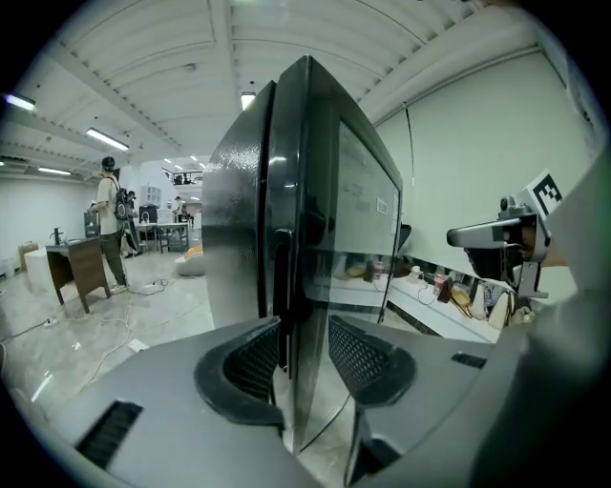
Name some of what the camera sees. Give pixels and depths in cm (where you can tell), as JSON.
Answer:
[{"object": "handle strip", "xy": [283, 275], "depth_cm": 9.8}, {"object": "person", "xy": [109, 220]}]

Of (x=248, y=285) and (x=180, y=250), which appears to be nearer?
(x=248, y=285)

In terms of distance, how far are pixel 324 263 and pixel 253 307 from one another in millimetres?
78

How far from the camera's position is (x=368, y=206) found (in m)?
0.146

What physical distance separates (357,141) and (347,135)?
1.6cm

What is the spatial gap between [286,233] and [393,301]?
1.824 metres

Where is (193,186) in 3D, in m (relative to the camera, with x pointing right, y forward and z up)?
(-3.666, 3.782, 1.933)

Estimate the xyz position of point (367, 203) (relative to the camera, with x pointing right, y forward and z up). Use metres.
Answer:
(0.064, 0.142, 0.045)

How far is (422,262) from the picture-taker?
4.300 ft

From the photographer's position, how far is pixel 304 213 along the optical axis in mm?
89

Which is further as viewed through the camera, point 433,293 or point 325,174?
point 433,293

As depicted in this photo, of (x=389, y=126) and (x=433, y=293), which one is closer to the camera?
(x=433, y=293)

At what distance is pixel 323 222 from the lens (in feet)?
0.326

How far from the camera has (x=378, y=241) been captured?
222 millimetres

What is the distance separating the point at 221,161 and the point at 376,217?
0.209m

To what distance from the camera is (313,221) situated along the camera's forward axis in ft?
0.310

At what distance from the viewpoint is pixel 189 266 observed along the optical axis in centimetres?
186.1

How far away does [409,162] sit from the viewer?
1.370 meters
